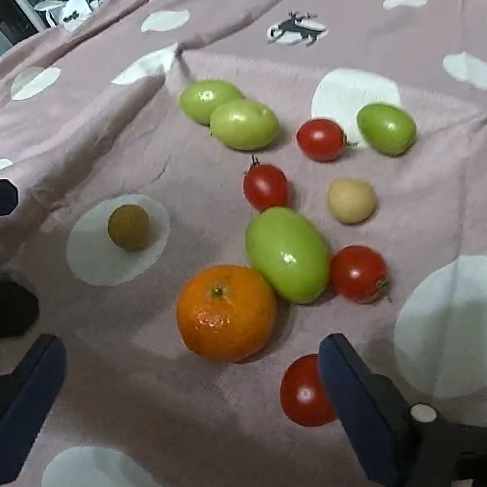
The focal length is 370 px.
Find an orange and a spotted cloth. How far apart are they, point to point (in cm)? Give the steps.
Orange: at (225, 314), depth ~ 14.2 cm
Spotted cloth: at (404, 2), depth ~ 35.0 cm
Offset across the image ~ 43.6 cm
Depth offset = 35.0 - 14.2 = 20.8 cm
Total distance = sqrt(offset across the image**2 + depth offset**2) = sqrt(43.6**2 + 20.8**2) = 48.3 cm
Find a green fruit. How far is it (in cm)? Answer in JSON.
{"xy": [288, 255], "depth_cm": 15.9}
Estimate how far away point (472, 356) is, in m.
0.111
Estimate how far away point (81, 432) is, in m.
0.151
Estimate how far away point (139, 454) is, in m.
0.141
